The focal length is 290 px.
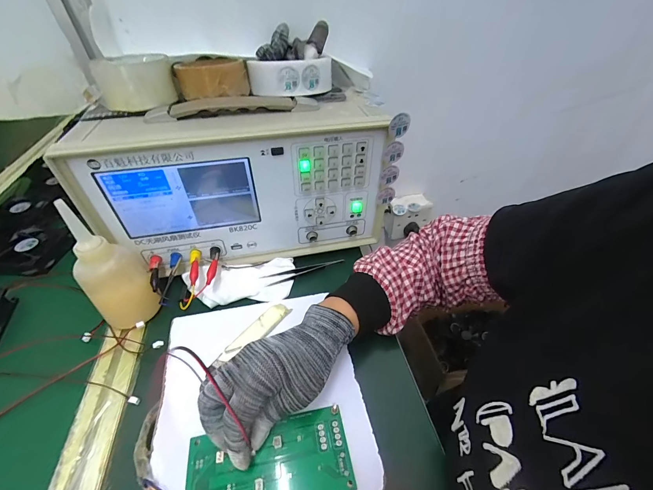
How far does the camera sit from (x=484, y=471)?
200mm

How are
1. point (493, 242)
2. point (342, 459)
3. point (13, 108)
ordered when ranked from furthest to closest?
1. point (13, 108)
2. point (493, 242)
3. point (342, 459)

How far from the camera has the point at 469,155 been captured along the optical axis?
23.34 inches

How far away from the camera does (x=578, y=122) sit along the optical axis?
52.0 centimetres

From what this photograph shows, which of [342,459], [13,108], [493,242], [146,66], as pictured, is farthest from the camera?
[13,108]

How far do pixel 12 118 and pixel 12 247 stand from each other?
0.605 feet

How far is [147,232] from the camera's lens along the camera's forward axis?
0.357 m

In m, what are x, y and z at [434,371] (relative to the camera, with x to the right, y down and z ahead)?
(0.346, 0.405, 0.939)

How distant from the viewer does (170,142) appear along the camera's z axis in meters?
0.298

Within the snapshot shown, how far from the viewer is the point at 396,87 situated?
17.44 inches

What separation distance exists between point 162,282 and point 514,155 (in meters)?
0.667

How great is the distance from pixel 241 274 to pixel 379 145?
24.3 cm

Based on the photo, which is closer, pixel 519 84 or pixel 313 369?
pixel 313 369

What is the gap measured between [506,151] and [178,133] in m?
0.583

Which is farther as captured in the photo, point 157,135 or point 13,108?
point 13,108

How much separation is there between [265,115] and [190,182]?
115 millimetres

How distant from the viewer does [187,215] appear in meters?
0.354

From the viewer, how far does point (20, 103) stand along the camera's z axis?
0.404m

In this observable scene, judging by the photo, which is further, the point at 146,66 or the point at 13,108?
the point at 13,108

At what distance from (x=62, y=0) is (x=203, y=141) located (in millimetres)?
244

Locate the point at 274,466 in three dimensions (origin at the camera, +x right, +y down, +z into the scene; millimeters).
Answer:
(-44, 188, 248)

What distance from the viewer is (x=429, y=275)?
353 millimetres

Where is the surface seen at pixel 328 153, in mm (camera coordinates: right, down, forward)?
(2, -106, 340)
